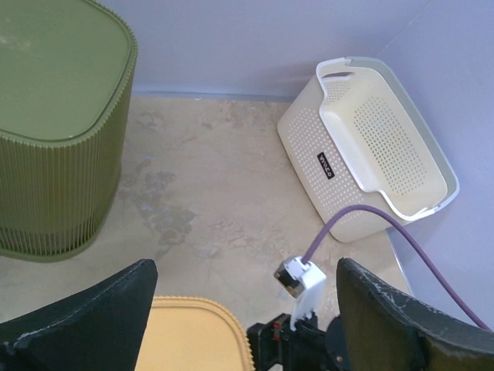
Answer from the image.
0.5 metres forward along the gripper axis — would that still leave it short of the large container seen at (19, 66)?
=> No.
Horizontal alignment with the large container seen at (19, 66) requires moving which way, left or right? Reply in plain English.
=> For alignment with the large container seen at (19, 66), the direction of travel is left.
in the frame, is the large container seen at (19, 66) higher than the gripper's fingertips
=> Yes.
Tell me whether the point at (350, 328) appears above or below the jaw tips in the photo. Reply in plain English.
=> The point at (350, 328) appears below the jaw tips in the photo.
